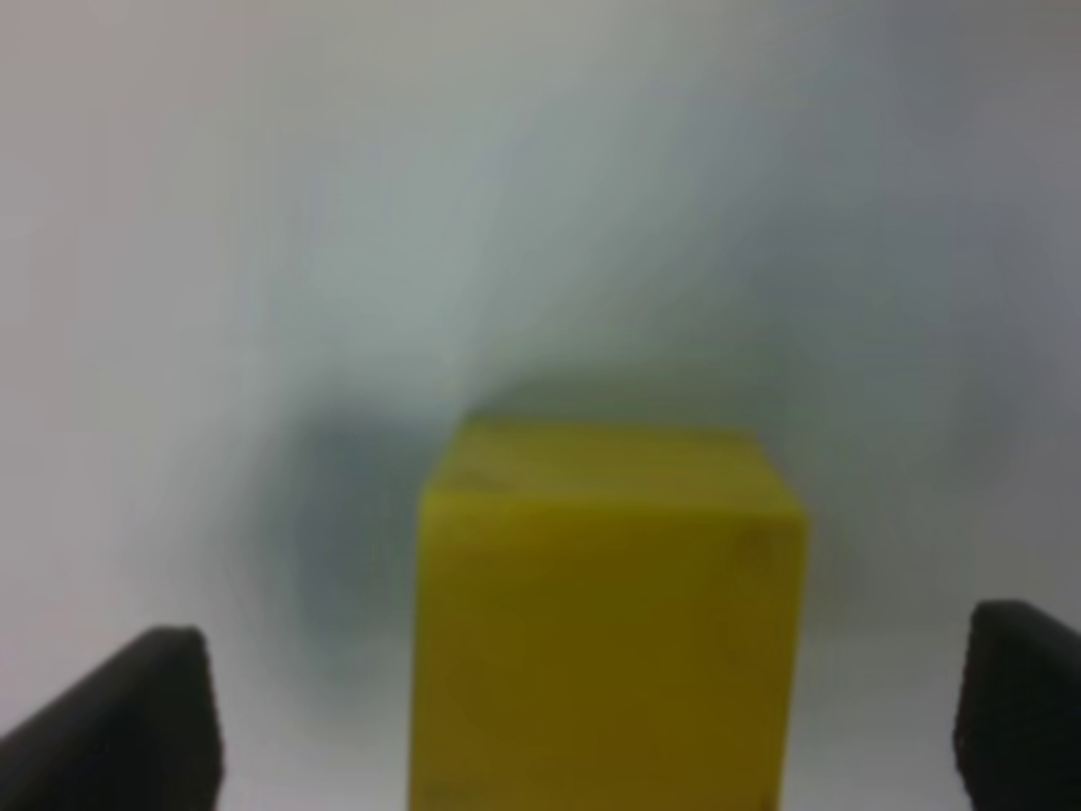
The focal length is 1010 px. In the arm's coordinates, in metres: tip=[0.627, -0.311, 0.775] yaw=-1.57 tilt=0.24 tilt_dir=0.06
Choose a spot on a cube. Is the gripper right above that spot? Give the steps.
Cube: pixel (607, 617)
Where the gripper would land: (576, 673)
Error right in the picture ≈ 0.003 m
Error up in the picture ≈ 0.009 m
Picture right, in the arm's axes = (cos(yaw), sin(yaw)) = (cos(-1.57), sin(-1.57)) = (0.001, -1.000)
Picture up, in the arm's axes = (-sin(yaw), cos(yaw)) = (1.000, 0.001)
Move = error right × picture right + error up × picture up = 0.003 × (0.001, -1.000) + 0.009 × (1.000, 0.001) = (0.009, -0.003) m
New position = tip + move = (0.627, -0.311) + (0.009, -0.003) = (0.636, -0.314) m
Length of the move = √(0.009² + (-0.003)²) = 0.009 m
Lined up (within 0.02 m)? 0.009 < 0.02, so yes
